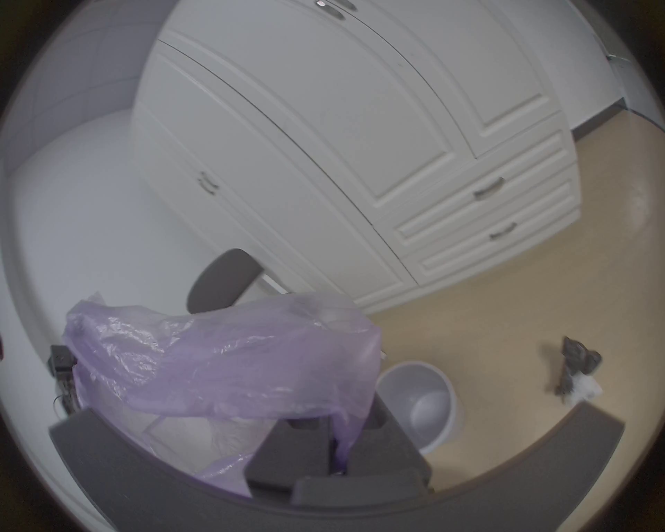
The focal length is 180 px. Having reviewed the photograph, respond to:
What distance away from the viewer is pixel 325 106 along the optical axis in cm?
40.4

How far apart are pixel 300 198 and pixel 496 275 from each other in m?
0.82

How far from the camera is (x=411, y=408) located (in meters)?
0.46

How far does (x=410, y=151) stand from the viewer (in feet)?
1.43

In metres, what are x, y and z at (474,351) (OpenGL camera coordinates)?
(0.472, -0.280, -0.466)

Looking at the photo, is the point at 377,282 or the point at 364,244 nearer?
the point at 364,244

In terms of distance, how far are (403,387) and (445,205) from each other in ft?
1.87

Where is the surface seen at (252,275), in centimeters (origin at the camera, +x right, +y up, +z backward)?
(-37.3, -4.0, -79.6)

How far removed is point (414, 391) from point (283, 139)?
0.89 meters

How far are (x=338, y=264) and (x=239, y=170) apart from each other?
557mm

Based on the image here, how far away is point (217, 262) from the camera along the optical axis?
738 millimetres

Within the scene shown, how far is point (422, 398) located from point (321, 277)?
648mm

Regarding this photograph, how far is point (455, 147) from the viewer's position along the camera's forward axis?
385mm

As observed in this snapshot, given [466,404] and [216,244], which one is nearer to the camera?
[466,404]

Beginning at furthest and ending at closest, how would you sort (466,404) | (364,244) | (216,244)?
(216,244)
(364,244)
(466,404)

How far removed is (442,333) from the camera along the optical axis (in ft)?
1.98

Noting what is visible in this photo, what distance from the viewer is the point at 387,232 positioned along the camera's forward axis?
2.052 feet

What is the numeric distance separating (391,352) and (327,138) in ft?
2.75

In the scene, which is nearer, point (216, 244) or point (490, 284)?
point (490, 284)

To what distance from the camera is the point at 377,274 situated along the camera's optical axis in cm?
76.8

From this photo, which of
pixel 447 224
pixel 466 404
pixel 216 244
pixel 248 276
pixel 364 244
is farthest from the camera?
pixel 216 244

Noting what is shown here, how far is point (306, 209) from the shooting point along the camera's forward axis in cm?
64.3

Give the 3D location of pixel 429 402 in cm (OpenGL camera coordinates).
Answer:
(31.3, -43.6, -44.9)
